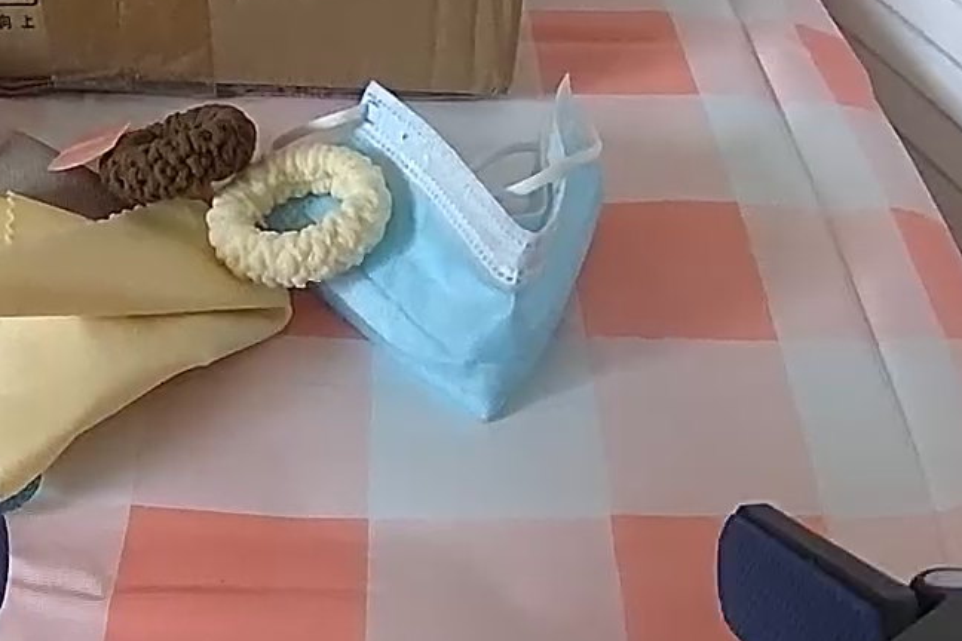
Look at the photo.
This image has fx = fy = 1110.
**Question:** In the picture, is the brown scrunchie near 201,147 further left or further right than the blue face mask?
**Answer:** left

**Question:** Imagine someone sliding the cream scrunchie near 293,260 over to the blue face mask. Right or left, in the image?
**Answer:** right

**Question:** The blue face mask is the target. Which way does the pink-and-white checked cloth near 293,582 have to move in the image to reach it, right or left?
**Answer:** right

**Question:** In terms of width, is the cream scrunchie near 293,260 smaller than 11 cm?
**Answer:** Yes

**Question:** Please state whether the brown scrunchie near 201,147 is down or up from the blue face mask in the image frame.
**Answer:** up

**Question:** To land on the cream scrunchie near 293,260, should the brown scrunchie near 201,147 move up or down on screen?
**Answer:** down

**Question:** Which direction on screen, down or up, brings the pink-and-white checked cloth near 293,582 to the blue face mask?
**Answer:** up

